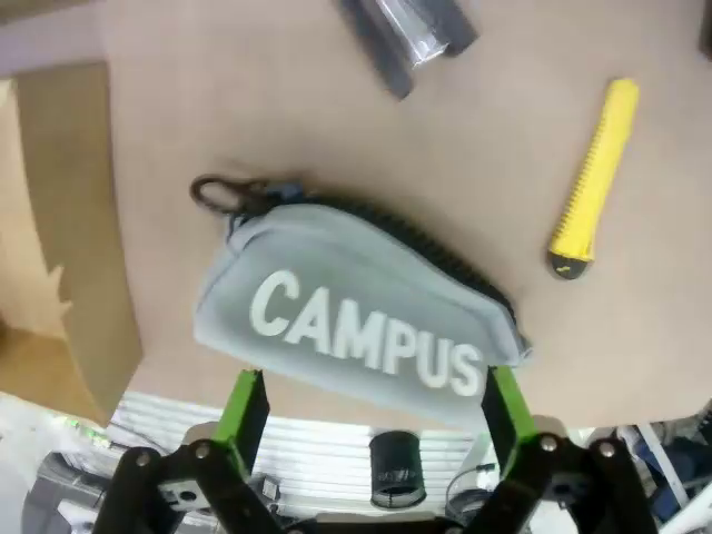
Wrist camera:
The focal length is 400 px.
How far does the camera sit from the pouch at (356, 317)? 22.8 centimetres.
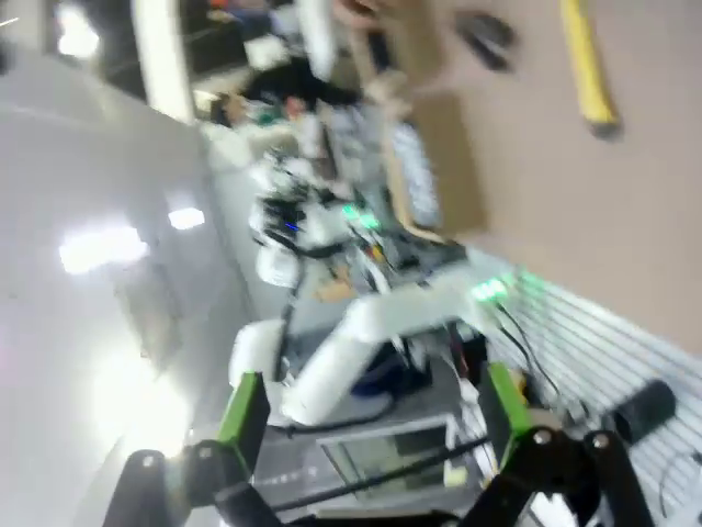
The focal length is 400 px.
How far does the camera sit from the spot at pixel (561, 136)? 36.6 centimetres.
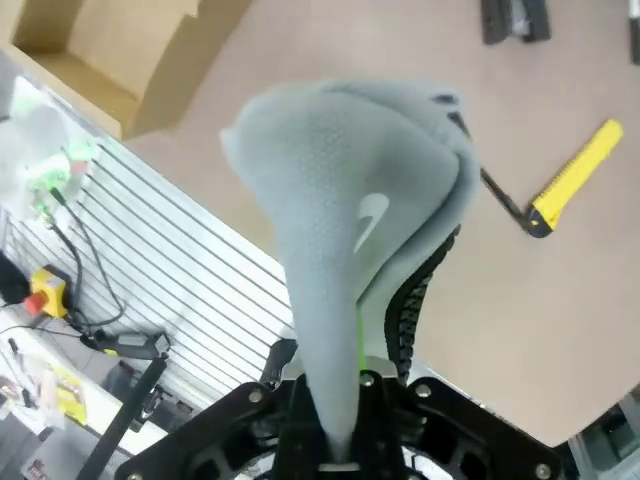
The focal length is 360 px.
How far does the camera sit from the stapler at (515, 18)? 21.5 centimetres.
